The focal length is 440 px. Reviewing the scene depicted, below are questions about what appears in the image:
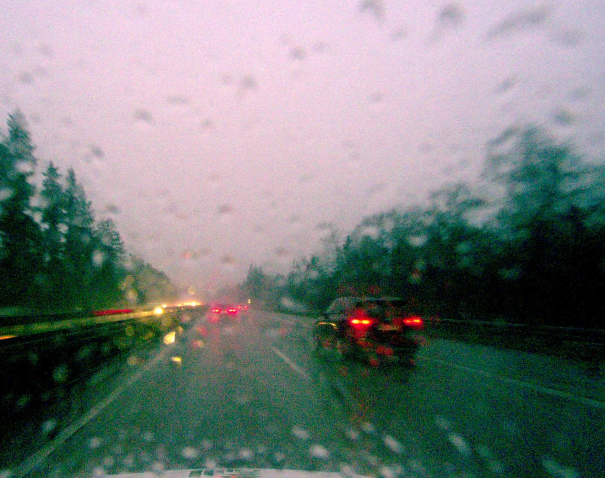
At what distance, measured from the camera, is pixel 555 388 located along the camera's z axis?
321 inches

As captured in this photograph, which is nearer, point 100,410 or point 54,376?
point 100,410

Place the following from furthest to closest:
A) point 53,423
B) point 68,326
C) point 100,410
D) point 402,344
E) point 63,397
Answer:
point 68,326
point 402,344
point 63,397
point 100,410
point 53,423

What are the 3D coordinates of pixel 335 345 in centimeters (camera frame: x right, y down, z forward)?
(70, 228, 966)

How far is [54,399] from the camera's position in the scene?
6305 mm

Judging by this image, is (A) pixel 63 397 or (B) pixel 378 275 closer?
(A) pixel 63 397

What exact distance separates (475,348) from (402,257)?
2.72 metres

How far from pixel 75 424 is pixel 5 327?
310 centimetres

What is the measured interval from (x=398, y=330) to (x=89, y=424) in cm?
653

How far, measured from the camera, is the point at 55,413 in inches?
221

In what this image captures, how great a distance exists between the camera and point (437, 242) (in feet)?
32.4

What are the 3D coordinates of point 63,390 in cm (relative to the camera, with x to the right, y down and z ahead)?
(-404, 251, 665)

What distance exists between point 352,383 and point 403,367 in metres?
1.11

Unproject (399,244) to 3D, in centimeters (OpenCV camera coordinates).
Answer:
(198, 14, 984)

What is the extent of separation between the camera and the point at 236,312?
95.5 feet

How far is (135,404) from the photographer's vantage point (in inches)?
237

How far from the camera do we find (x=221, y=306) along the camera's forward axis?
28.9m

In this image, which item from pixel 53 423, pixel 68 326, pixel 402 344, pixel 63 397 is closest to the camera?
pixel 53 423

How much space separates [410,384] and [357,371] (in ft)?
3.61

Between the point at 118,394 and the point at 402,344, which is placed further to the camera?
the point at 402,344

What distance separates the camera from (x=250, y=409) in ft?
19.7

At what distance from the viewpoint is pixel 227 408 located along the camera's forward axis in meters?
6.05

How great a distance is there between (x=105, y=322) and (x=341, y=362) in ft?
30.6
